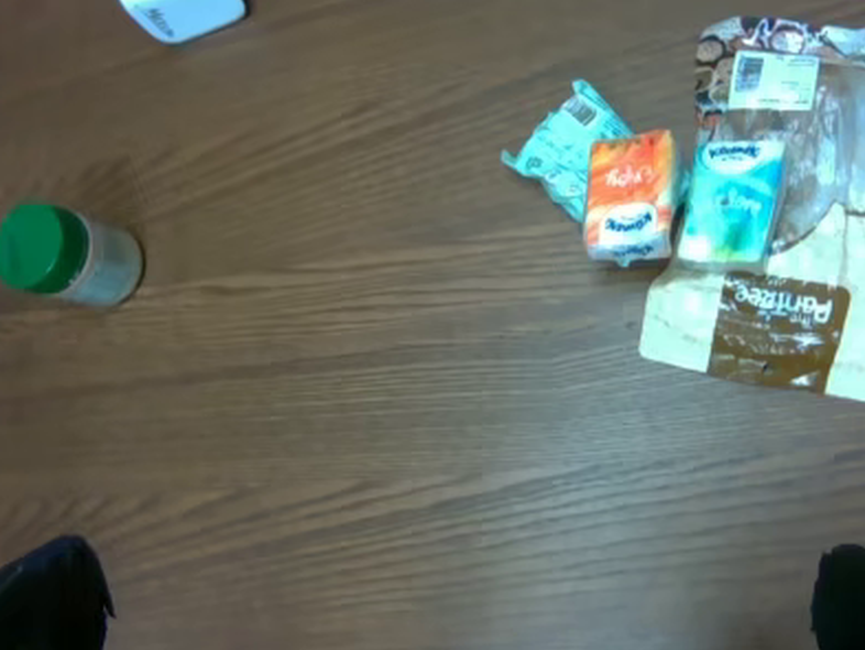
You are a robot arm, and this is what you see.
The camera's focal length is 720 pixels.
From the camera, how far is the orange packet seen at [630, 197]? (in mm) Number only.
410
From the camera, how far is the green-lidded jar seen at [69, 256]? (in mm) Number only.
512
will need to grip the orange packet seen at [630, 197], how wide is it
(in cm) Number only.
5.0
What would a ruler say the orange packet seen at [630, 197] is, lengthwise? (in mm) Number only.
75
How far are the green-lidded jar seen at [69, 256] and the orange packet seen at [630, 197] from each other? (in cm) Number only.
39.6
